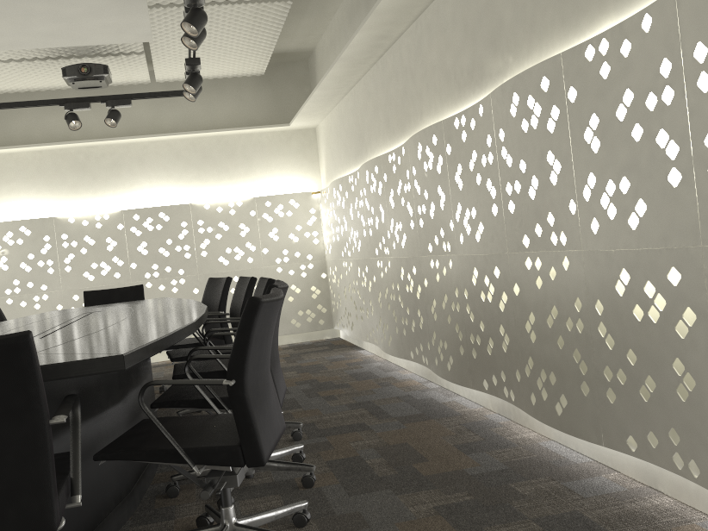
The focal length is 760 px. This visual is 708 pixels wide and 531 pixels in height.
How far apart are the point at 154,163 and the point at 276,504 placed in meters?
4.95

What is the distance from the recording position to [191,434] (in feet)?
6.98

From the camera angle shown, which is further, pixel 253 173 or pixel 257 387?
pixel 253 173

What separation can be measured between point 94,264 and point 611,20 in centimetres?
557

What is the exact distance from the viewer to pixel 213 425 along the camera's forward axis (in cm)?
221

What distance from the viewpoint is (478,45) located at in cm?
333

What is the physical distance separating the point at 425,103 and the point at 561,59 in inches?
63.7

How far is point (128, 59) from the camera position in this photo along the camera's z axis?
590 centimetres

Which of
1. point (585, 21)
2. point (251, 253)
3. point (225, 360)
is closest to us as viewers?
point (585, 21)

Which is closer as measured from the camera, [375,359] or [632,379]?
[632,379]

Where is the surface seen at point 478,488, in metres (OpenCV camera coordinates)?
(0.42, 0.75, 2.58)

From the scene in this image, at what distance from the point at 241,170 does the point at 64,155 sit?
159cm

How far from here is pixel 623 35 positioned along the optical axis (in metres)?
2.20

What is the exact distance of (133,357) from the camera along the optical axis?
1937 millimetres

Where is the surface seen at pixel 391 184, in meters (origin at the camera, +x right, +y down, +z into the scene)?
(0.23, -0.50, 4.70)

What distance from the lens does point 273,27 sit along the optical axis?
5496mm

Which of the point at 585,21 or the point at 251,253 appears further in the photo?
the point at 251,253

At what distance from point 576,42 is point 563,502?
4.85 feet

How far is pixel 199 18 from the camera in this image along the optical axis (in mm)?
3392

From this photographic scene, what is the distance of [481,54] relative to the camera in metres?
3.31

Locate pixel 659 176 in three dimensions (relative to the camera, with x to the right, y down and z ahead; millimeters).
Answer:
(821, -240, 2073)

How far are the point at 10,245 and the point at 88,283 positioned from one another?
0.78 meters

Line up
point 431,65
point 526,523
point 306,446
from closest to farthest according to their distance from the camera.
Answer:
point 526,523
point 306,446
point 431,65
